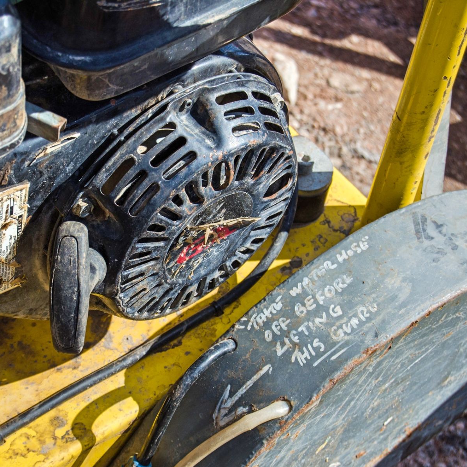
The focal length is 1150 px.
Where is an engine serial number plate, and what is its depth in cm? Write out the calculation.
Location: (8, 235)
Endpoints: (0, 294), (14, 186)
Span in pixels = sqrt((14 - 0)^2 + (294 - 186)^2) = 109 px
Real span ≈ 8.1 cm
Depth = focal length * real span / span in pixels = 1150 * 8.1 / 109 = 85.5 cm
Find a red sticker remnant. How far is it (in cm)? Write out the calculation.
Location: (203, 243)
Endpoints: (177, 259), (235, 228)
Span in pixels = sqrt((235 - 177)^2 + (259 - 228)^2) = 66 px
Real span ≈ 5.3 cm
Depth = focal length * real span / span in pixels = 1150 * 5.3 / 66 = 92.3 cm
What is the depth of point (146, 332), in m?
1.04
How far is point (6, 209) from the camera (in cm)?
83.5
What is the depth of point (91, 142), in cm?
84.4
